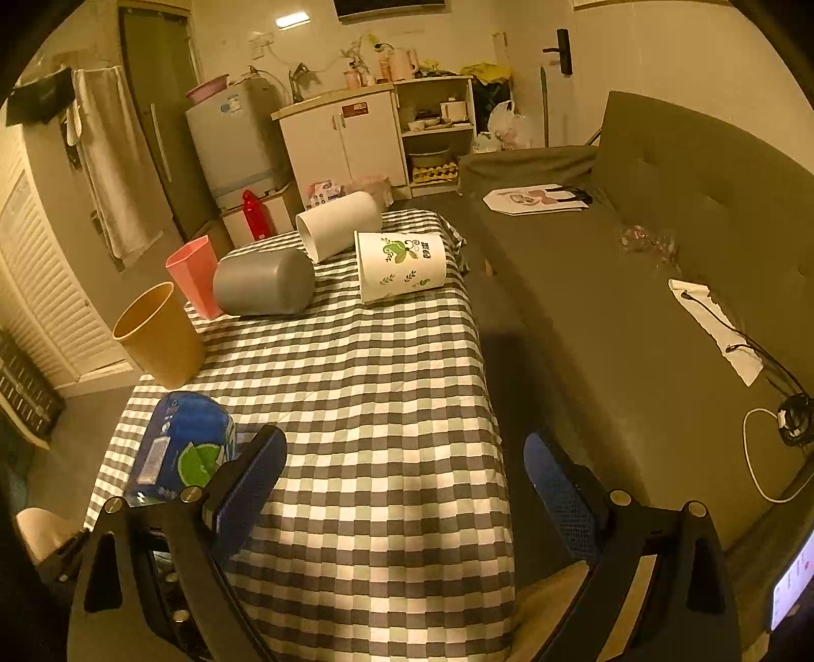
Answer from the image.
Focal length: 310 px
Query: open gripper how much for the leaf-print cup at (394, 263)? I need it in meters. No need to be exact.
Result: roughly 0.06 m
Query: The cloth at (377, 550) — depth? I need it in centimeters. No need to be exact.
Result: I'd say 15 cm.
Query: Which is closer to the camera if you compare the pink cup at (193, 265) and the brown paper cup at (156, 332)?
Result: The brown paper cup, I think.
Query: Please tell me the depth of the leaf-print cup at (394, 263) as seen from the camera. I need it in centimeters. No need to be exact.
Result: Close to 27 cm.
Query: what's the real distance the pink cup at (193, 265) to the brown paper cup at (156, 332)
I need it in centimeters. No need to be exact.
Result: 10 cm or so.
